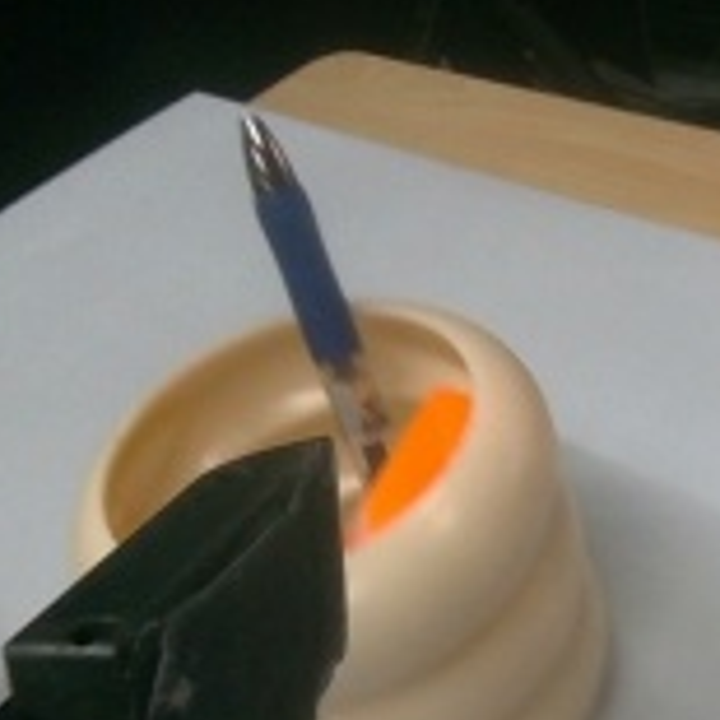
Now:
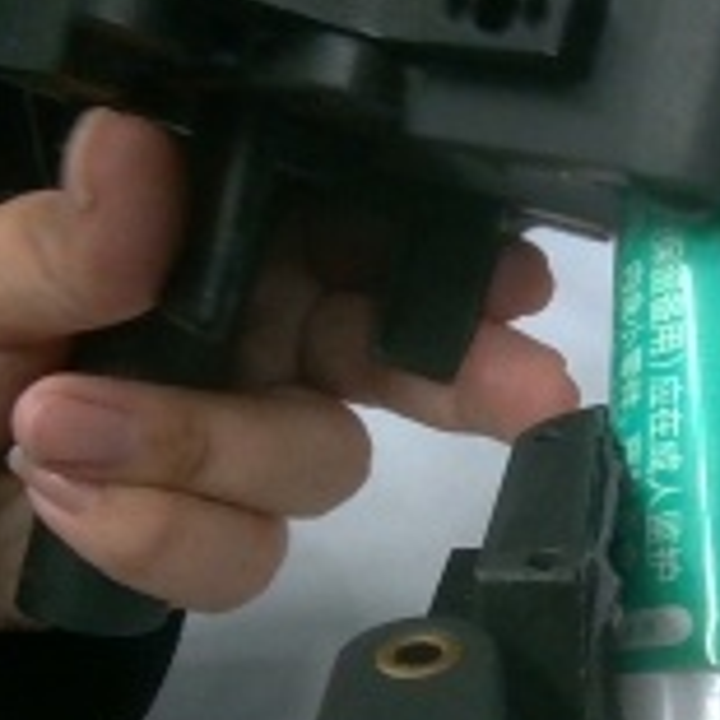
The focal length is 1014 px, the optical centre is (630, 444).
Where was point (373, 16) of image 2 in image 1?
out of view
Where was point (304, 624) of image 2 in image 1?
out of view
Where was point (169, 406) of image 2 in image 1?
out of view
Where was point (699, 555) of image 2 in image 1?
out of view
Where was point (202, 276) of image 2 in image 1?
out of view
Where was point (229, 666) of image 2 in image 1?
out of view
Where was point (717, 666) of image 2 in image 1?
out of view
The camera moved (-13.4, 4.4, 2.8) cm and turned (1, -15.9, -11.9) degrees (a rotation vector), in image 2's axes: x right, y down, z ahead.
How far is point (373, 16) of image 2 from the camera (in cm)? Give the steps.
Match in image 1: out of view, so can't triangulate
Depth ≈ 10.3 cm
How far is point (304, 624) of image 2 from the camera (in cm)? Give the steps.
Match in image 1: out of view, so can't triangulate
Depth ≈ 28.8 cm
